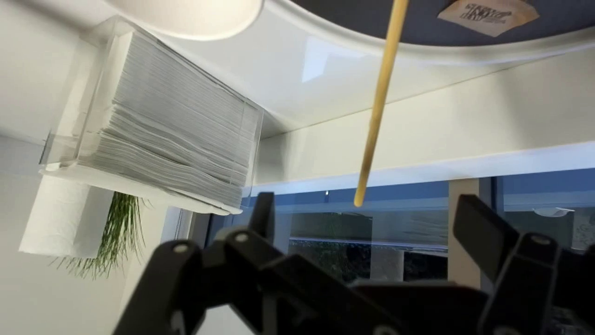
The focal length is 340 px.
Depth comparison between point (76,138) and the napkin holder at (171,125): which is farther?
The napkin holder at (171,125) is the farther one.

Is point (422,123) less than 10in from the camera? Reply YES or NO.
NO

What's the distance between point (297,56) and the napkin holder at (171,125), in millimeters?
Roughly 188mm in a straight line.

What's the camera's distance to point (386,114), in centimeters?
Maybe 52.1cm.

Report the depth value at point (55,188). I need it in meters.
Around 0.520m.

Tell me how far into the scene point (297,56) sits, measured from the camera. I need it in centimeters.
Depth: 42.6cm.

